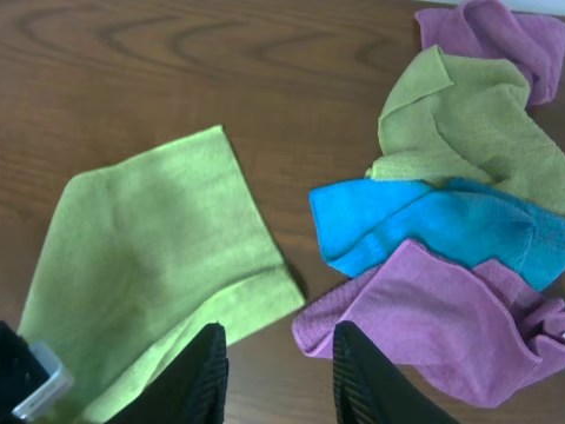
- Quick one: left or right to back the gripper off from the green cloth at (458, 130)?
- left
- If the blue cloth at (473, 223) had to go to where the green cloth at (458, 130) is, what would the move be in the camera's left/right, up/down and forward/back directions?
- left 0.5 cm, up 9.8 cm and forward 2.1 cm
